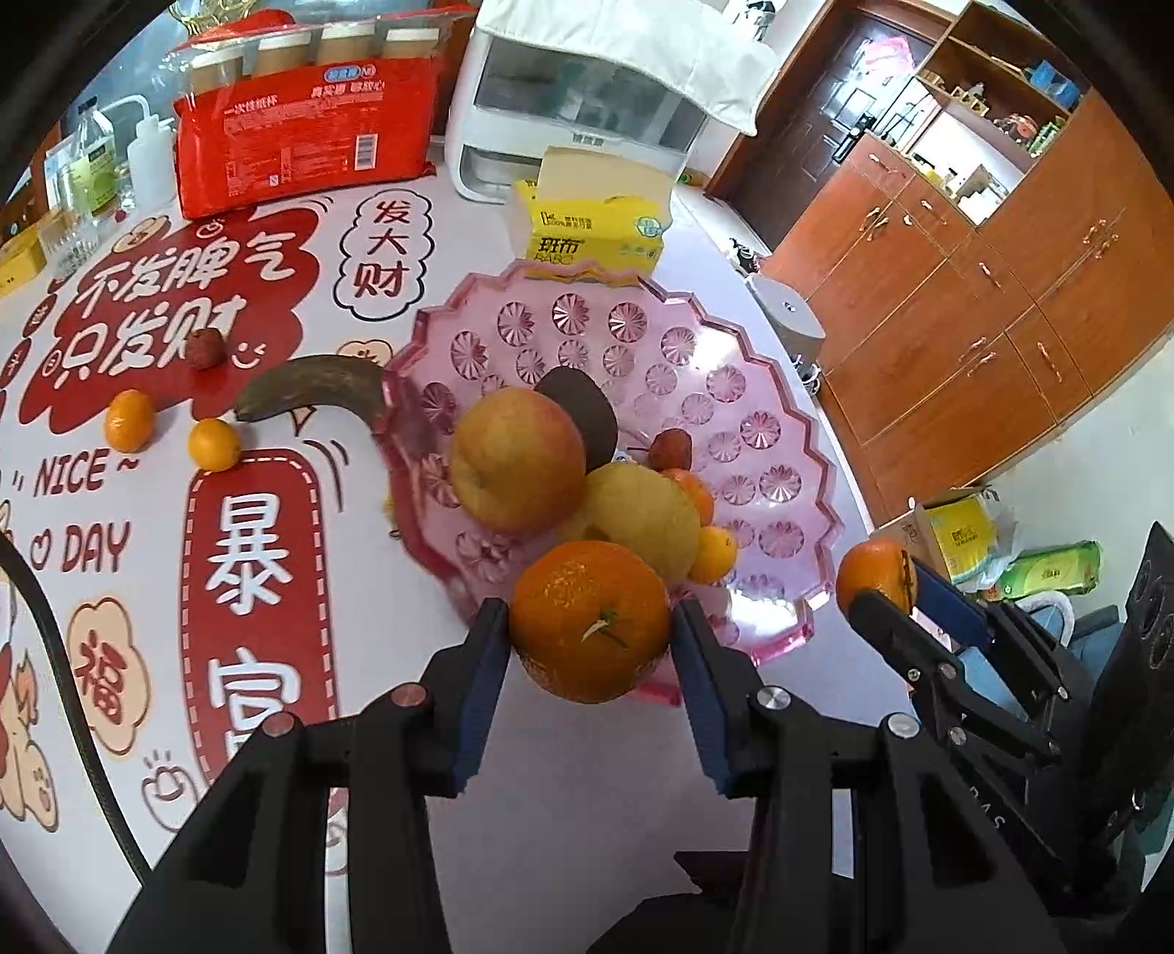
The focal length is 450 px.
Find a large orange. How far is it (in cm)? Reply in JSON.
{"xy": [588, 610], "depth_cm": 10.4}
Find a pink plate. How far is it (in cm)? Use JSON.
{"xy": [670, 365], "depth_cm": 31.7}
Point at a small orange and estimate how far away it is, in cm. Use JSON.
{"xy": [213, 442], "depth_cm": 18.9}
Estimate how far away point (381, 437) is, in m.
0.179
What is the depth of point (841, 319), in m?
1.560
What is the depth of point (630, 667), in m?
0.106
